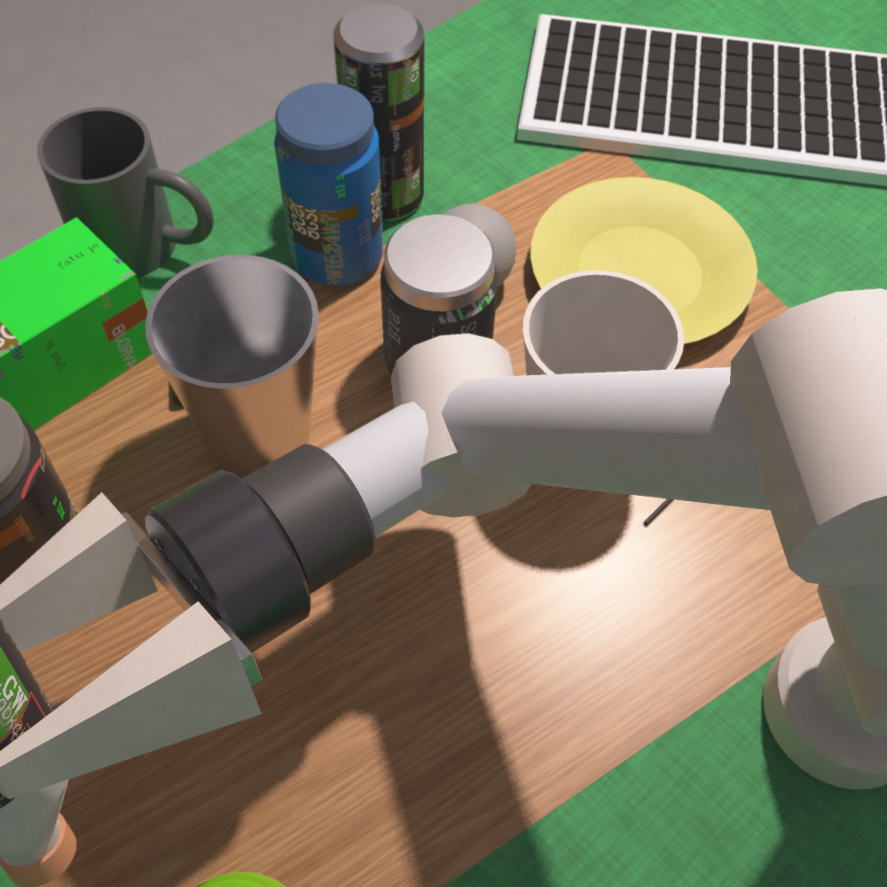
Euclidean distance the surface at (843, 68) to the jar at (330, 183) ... 421 mm.
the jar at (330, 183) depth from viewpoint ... 620 mm.
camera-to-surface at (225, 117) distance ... 2060 mm.
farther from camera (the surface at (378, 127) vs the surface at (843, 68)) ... The surface at (843, 68).
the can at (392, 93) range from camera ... 641 mm.
